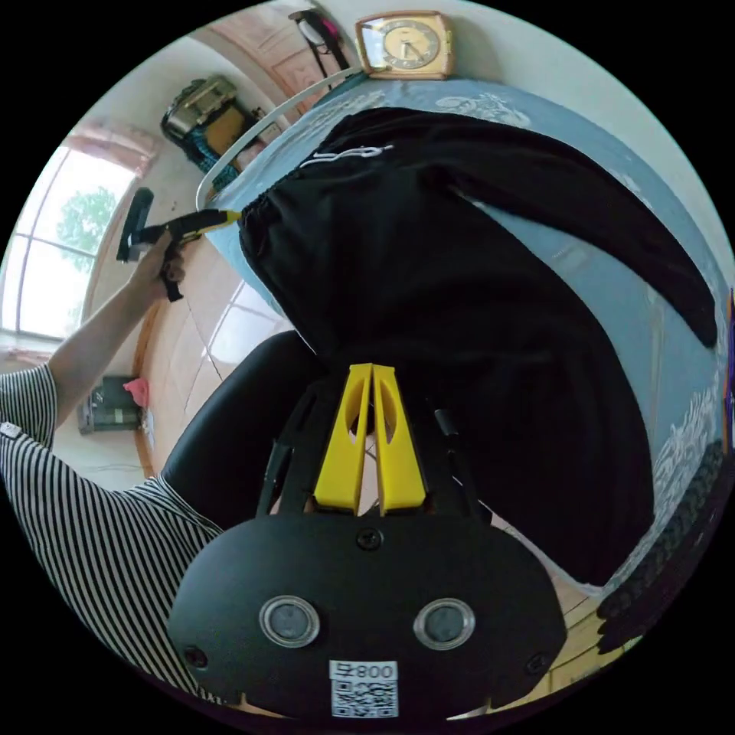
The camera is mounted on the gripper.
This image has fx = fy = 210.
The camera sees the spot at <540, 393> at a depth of seven inches.
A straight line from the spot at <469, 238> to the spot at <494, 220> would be two inches long.
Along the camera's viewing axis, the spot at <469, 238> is eight inches out.
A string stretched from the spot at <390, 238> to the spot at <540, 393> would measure ten inches.
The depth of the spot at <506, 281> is seven inches.
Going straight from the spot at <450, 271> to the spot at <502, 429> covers seven inches.
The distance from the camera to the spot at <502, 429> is seven inches.
